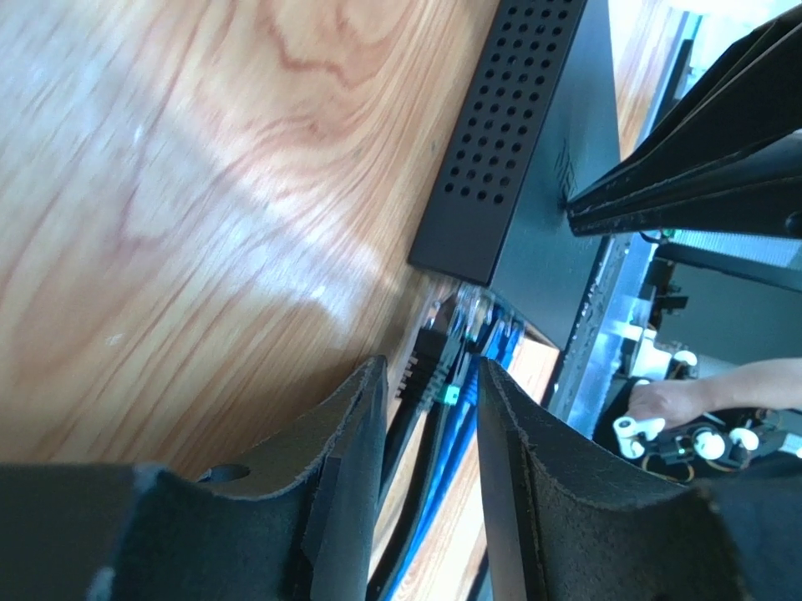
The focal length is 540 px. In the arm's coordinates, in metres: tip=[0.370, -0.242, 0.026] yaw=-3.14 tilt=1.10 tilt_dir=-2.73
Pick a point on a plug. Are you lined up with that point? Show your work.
Plug: pixel (433, 366)
Where the gripper would land, going straight down: (423, 372)
Error right in the picture ≈ 0.005 m
Error up in the picture ≈ 0.000 m
Picture right, in the arm's axes = (cos(yaw), sin(yaw)) = (cos(-3.14), sin(-3.14)) = (-1.000, -0.002)
Picture up, in the arm's axes = (-sin(yaw), cos(yaw)) = (0.002, -1.000)
Move = error right × picture right + error up × picture up = 0.005 × (-1.000, -0.002) + 0.000 × (0.002, -1.000) = (-0.005, 0.000) m
Target = tip + move = (0.370, -0.242) + (-0.005, 0.000) = (0.365, -0.242) m
Length of the move = √((-0.005)² + 0.000²) = 0.005 m
Lined up (within 0.02 m)? 0.005 < 0.02, so yes
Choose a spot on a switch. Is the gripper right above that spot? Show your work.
Switch: pixel (525, 138)
Where the gripper would land, going straight down: (423, 372)
Error right in the picture ≈ 0.037 m
Error up in the picture ≈ 0.058 m
Picture right, in the arm's axes = (cos(yaw), sin(yaw)) = (cos(-3.14), sin(-3.14)) = (-1.000, -0.002)
Picture up, in the arm's axes = (-sin(yaw), cos(yaw)) = (0.002, -1.000)
Move = error right × picture right + error up × picture up = 0.037 × (-1.000, -0.002) + 0.058 × (0.002, -1.000) = (-0.037, -0.058) m
Target = tip + move = (0.370, -0.242) + (-0.037, -0.058) = (0.333, -0.300) m
Length of the move = √((-0.037)² + (-0.058)²) = 0.069 m
Lined up (within 0.02 m)? 0.069 ≥ 0.02, so no
